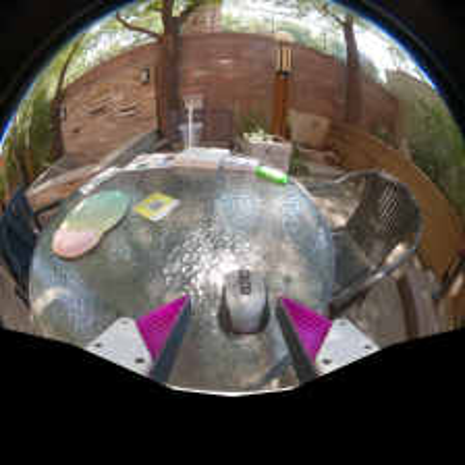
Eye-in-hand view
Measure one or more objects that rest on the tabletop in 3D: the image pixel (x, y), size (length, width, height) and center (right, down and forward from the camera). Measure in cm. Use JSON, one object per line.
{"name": "gray computer mouse", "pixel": [243, 308], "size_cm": [7.6, 6.0, 3.4], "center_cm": [1.2, 8.7, 21.0]}

